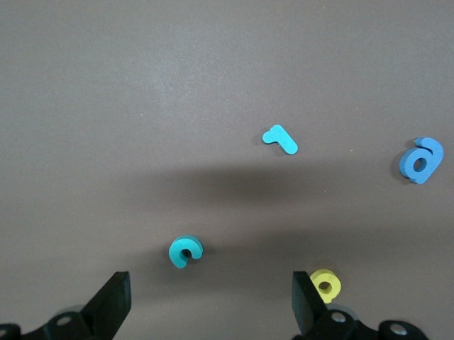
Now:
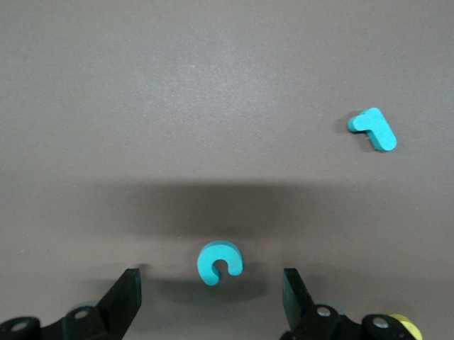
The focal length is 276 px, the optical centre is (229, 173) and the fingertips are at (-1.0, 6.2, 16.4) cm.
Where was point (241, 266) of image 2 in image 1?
[200, 252]
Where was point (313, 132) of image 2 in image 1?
[238, 146]
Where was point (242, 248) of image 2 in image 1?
[201, 239]
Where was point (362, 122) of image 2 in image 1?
[269, 137]
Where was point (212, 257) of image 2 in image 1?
[179, 248]
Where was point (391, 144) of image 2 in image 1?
[294, 149]
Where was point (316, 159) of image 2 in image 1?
[245, 163]
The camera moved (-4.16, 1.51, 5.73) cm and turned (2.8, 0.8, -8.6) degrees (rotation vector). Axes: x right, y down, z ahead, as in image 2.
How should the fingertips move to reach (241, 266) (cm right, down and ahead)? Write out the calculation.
Match in image 1: (200, 252)
Lens distortion: small
With the camera's turn undone = (200, 252) rotated by (-2.8, -0.8, 8.6) degrees = (183, 261)
Shift in x = 183 - 241 = -58 px
Pixels from centre = 183 - 229 = -46 px
Depth = (focal length * move right - pixels from centre * move ahead) / shift = (276 * (-4.16) - (-46) * 5.73) / (-58) = (-1148.16 - (-263.58)) / (-58) = -884.58 / (-58) = 15.3 cm
Right of the camera = (x - centre x) * depth / focal length = (241 - 229) * 15.3 / 276 = 0.7 cm
Down from the camera = (y - centre y) * depth / focal length = (266 - 173) * 15.3 / 276 = 5.2 cm
From the fingertips = (right, down, depth) - fingertips = (0.7, 5.2, 15.3) - (-1.0, 6.2, 16.4) = (1.7, -1.0, -1.1) cm
Between the fingers? maybe
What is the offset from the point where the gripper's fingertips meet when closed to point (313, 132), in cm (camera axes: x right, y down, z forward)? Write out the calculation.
Match in image 1: (238, 146)
Lens distortion: small
With the camera's turn undone = (238, 146) rotated by (-2.8, -0.8, 8.6) degrees = (237, 161)
Shift in x = 237 - 313 = -76 px
Pixels from centre = 237 - 229 = 8 px
Depth = (focal length * move right - pixels from centre * move ahead) / shift = (276 * (-4.16) - 8 * 5.73) / (-76) = (-1148.16 - 45.84) / (-76) = -1194 / (-76) = 15.7 cm
Right of the camera = (x - centre x) * depth / focal length = (313 - 229) * 15.7 / 276 = 4.8 cm
Down from the camera = (y - centre y) * depth / focal length = (132 - 173) * 15.7 / 276 = -2.3 cm
From the fingertips = (right, down, depth) - fingertips = (4.8, -2.3, 15.7) - (-1.0, 6.2, 16.4) = (5.8, -8.5, -0.7) cm
Between the fingers? no
